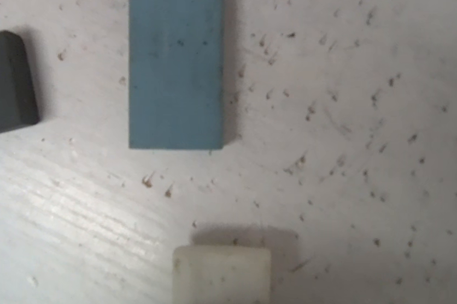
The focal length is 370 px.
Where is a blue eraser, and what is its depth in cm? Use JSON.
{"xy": [175, 56], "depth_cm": 9.5}
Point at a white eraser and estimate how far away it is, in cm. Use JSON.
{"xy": [222, 276], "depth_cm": 9.3}
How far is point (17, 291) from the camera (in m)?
0.11
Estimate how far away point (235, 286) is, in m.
0.09
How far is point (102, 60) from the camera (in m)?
0.11
